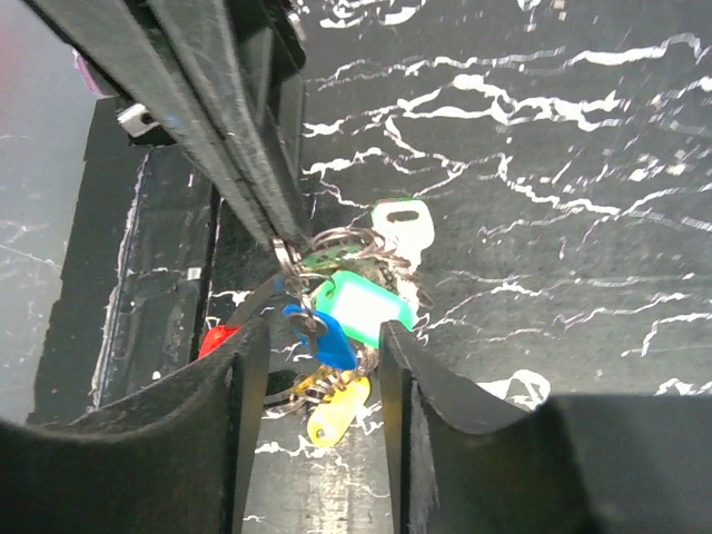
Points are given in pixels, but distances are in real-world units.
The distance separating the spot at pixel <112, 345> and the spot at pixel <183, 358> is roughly fifty-six millimetres.
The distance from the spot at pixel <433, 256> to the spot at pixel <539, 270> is sixty-four millimetres.
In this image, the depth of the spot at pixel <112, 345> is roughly three hundred thirty-five millimetres.
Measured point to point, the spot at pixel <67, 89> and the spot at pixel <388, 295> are four hundred seventeen millimetres apart.
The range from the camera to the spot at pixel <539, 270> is two hundred ninety-three millimetres.
